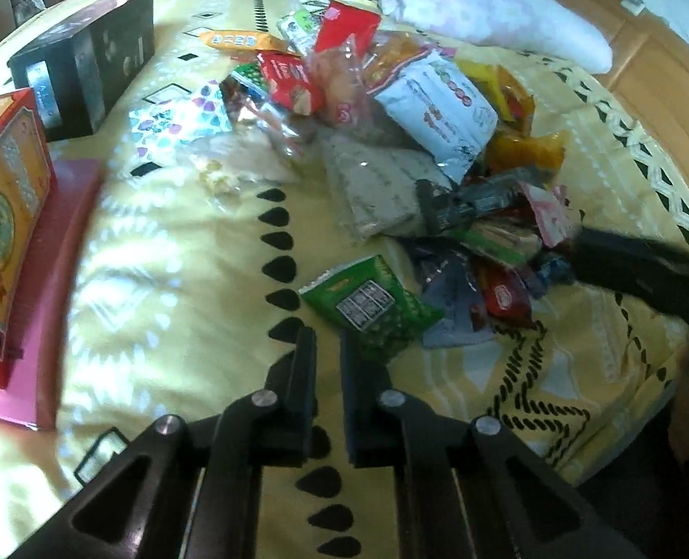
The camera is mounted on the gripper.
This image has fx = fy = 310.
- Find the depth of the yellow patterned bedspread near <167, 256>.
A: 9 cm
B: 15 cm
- B
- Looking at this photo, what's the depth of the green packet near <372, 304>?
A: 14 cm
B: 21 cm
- A
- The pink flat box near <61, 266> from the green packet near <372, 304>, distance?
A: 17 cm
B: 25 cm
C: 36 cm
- A
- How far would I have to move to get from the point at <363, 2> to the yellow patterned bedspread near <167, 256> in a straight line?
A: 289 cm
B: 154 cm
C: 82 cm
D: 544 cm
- C
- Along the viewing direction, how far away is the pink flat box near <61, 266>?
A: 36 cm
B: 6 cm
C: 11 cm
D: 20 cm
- C
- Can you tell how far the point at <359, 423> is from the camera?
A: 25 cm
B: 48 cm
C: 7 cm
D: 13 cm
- C
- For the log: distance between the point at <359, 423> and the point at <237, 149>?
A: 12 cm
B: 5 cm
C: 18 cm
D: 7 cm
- C
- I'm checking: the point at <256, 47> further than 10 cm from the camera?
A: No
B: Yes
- B
